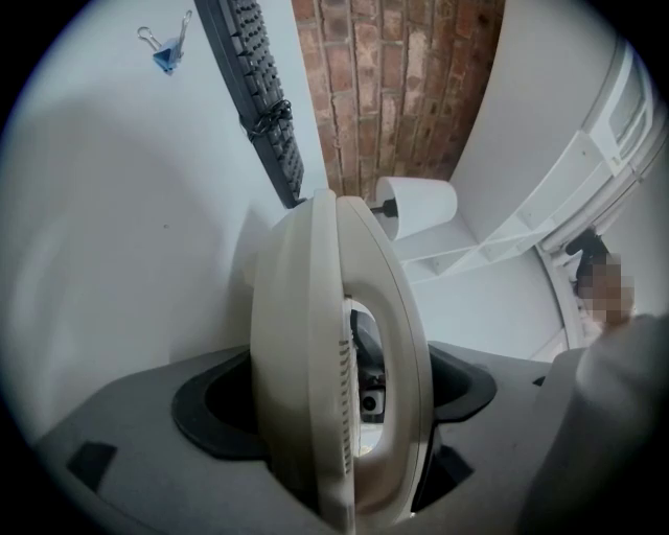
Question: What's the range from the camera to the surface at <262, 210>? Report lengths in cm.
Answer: 18.2

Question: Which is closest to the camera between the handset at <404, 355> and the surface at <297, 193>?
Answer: handset at <404, 355>

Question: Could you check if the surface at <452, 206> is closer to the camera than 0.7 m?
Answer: Yes

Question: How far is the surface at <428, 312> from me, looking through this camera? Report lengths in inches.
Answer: 34.8

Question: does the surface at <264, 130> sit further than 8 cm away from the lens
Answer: Yes

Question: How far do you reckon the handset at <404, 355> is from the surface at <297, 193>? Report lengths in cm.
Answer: 26.2

